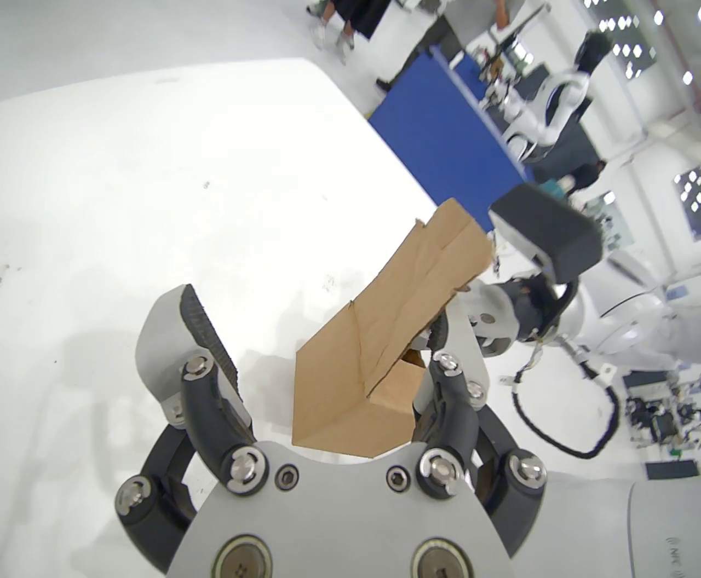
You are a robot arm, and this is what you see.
Q1. Estimate how far the surface at (210, 339) lies from the surface at (516, 201) in the physical scene. Report lengths in centimeters. Number only.
A1. 19.5

Q2. What distance separates the surface at (70, 462) from the surface at (347, 68)? Report lengths in centimeters. Number only.
A2. 311.9

Q3. Depth-wise, which is further back, the surface at (347, 68) or the surface at (210, 339)?
A3. surface at (347, 68)

Q4. How far into the scene is the surface at (516, 201), counting from the camera? Report lengths in centimeters. Number only.
A4. 16.8

Q5. closest to cam between the surface at (302, 61) and the surface at (390, 35)?
A5. surface at (302, 61)

Q6. By how much does the camera's distance to the surface at (179, 155) exceed its distance to the surface at (70, 462)? Report lengths in centimeters. Number only.
A6. 12.0

